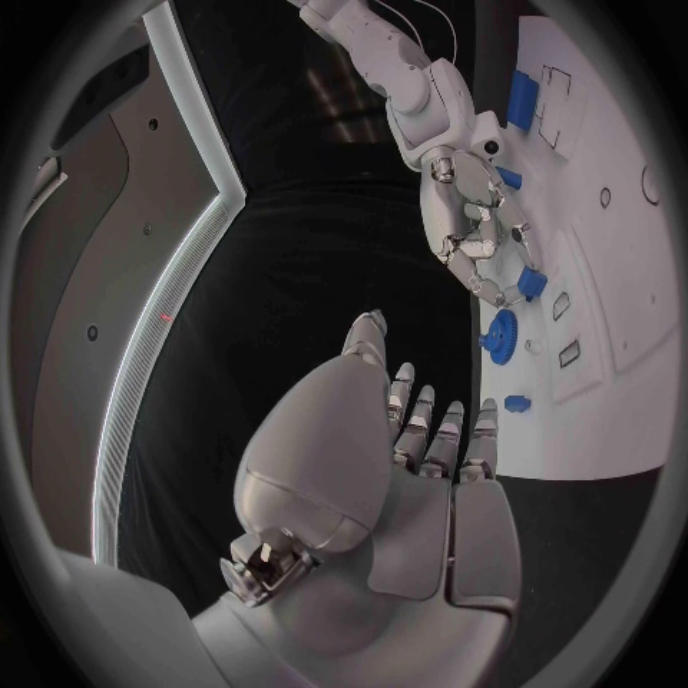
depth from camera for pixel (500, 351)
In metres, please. Approx. 0.195 m
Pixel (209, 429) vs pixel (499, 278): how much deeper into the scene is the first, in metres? Approx. 0.398 m
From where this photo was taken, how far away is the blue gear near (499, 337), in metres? Approx. 0.196 m
